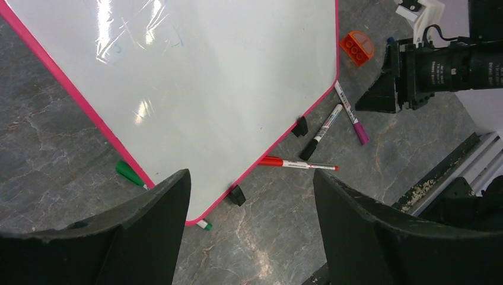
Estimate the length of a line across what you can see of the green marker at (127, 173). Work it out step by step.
Real span ≈ 3.8 cm
Edge pixels: (117, 163), (139, 185)
Apparent span = sqrt((139 - 117)^2 + (185 - 163)^2) = 31 px
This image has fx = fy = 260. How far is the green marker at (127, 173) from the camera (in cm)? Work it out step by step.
Depth = focal length * real span / apparent span = 260 * 3.8 / 31 = 31.9 cm
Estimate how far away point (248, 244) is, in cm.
34.7
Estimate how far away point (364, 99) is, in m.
0.423
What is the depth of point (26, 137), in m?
0.296
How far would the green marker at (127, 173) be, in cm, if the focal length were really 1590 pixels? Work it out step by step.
Depth = focal length * real span / apparent span = 1590 * 3.8 / 31 = 194.9 cm
